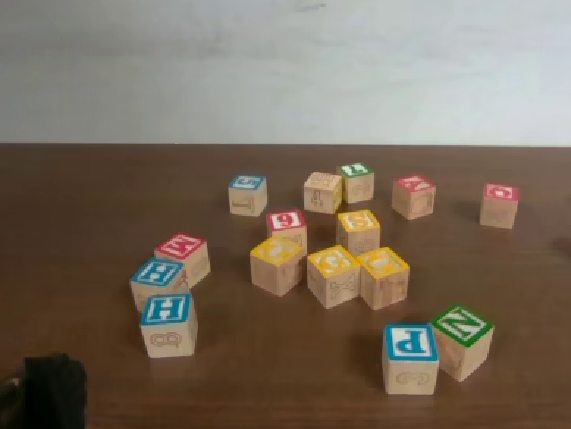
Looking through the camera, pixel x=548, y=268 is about 383 mm away.
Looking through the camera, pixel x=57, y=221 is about 487 mm away.
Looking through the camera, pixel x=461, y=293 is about 364 mm away.
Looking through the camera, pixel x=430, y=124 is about 594 mm away.
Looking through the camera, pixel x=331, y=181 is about 471 mm away.
